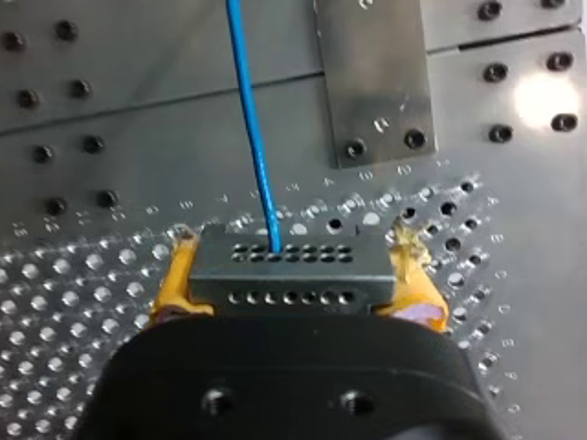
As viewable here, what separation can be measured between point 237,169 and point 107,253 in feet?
0.302

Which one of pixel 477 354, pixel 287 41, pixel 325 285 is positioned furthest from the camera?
pixel 477 354

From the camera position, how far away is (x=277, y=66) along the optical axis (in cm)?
28.6

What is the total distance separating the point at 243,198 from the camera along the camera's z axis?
30.2cm

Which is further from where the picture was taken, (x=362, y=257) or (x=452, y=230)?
(x=452, y=230)

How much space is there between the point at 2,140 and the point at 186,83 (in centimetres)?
11.1

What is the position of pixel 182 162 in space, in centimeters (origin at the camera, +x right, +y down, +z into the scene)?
(-6.1, -3.2, 30.2)

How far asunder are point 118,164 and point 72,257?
63mm

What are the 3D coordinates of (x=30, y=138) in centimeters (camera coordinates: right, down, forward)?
(-14.7, -4.6, 30.8)

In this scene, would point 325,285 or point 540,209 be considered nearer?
point 325,285

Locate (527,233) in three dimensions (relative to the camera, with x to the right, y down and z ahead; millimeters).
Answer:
(123, 7, 290)

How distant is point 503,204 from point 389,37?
104 millimetres

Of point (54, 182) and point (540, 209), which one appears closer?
point (540, 209)

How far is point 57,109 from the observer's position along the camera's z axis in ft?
0.993

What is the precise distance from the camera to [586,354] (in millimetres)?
300

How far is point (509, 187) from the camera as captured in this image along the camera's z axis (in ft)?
0.940

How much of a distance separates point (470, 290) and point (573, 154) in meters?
0.086

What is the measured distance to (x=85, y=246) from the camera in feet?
1.042

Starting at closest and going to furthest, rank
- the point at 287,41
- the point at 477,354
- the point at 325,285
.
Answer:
the point at 325,285, the point at 287,41, the point at 477,354

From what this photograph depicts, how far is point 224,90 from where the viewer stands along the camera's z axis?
292 mm

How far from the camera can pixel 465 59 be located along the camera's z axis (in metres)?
0.276

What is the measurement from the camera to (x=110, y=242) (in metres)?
0.316

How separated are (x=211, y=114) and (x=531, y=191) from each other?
0.564ft
